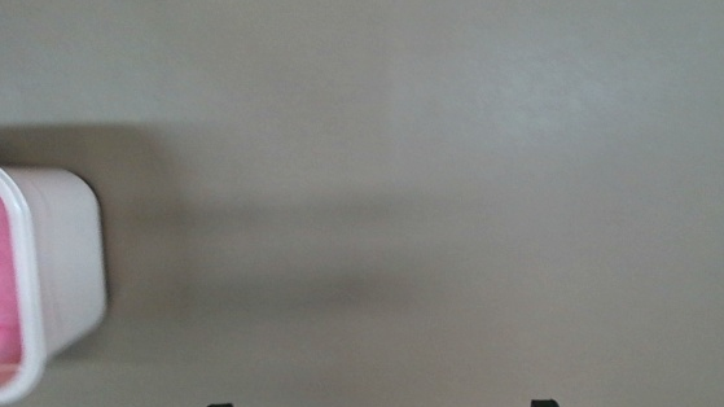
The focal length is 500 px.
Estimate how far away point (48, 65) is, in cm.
55.6
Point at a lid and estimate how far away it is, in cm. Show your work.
Location: (21, 319)
Edge pixels: (22, 195), (22, 395)
Size in pixels = 395 - 195 = 200 px
Actual size ~ 19.1 cm
Depth = focal length * actual size / size in pixels = 500 * 19.1 / 200 = 47.8 cm
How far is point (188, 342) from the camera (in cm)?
60.8
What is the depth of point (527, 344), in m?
0.581
